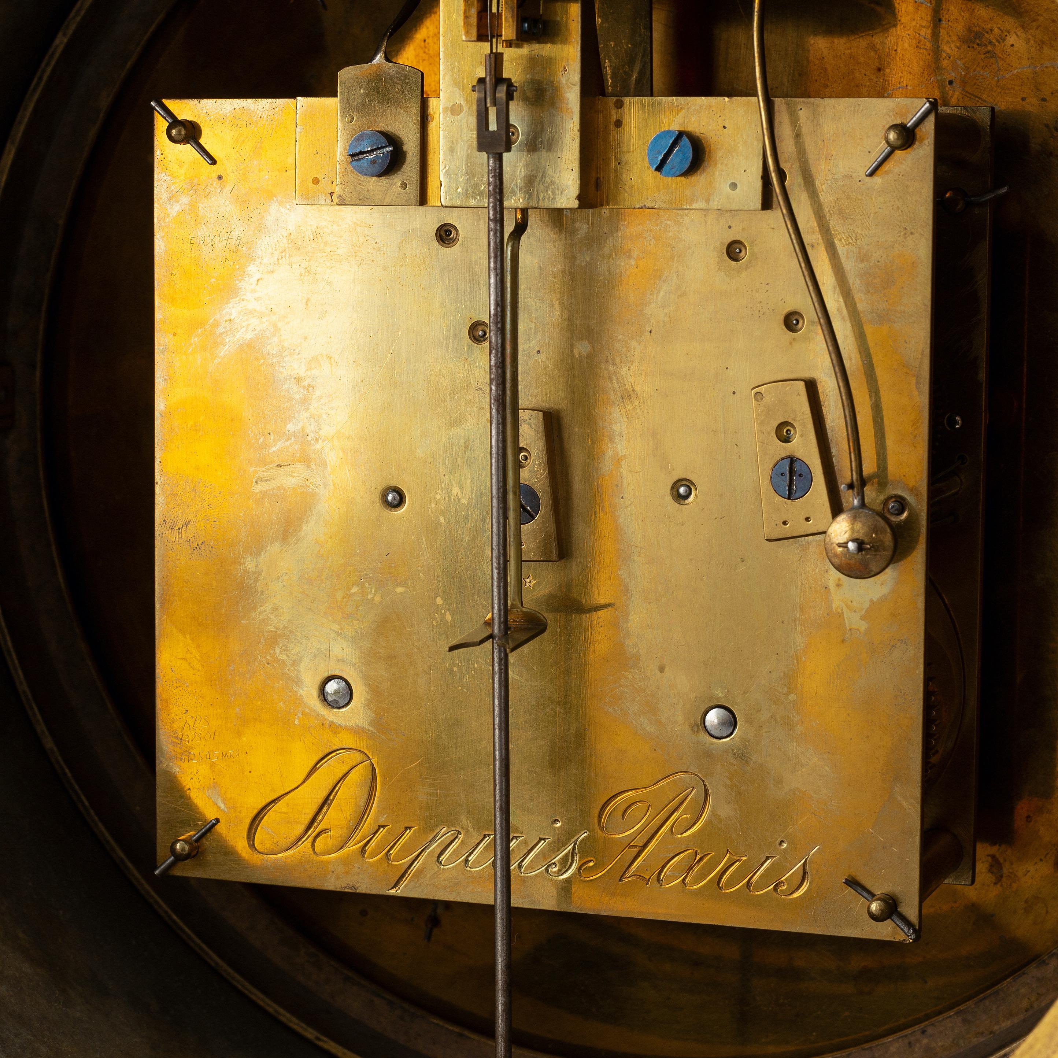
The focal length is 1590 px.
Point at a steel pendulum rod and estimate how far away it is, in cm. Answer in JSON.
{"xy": [498, 506], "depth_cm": 26.8}
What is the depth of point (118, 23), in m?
0.322
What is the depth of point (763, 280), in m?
0.269
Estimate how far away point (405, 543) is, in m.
0.283
